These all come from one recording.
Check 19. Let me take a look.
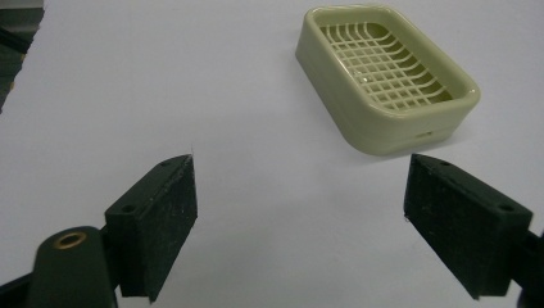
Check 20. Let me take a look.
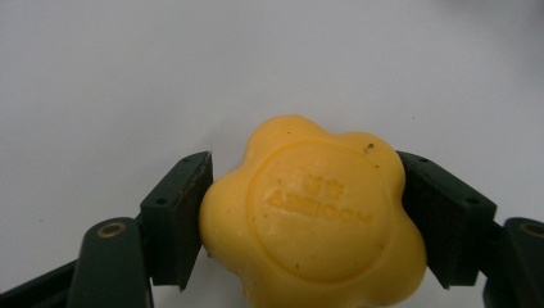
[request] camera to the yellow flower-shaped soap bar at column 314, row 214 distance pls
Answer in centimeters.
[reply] 6.9
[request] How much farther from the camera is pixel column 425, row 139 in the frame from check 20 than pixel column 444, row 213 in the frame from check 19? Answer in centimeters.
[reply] 5.5
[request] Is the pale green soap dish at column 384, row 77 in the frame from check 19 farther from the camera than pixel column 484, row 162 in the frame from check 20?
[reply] yes
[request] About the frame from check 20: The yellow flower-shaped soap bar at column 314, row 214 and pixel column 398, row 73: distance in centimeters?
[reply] 10.8
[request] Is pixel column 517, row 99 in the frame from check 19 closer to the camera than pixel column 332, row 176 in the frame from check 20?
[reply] no
